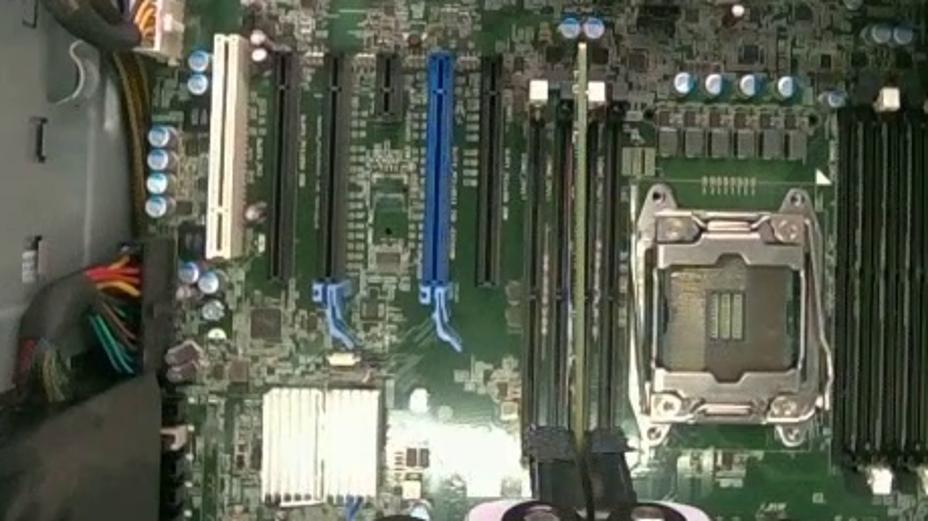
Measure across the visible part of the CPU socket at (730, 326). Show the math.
Real span ≈ 8.2 cm
Edges: (730, 213), (730, 421)
Span in pixels = 421 - 213 = 208 px
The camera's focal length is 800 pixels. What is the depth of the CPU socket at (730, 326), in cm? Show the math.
Depth = focal length · real span / span in pixels = 800 · 8.2 / 208 = 31.5 cm
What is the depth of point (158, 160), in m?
0.306
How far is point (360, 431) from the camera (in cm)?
30.7
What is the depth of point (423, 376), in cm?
31.4
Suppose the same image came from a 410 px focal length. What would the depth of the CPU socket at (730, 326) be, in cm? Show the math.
Depth = focal length · real span / span in pixels = 410 · 8.2 / 208 = 16.2 cm
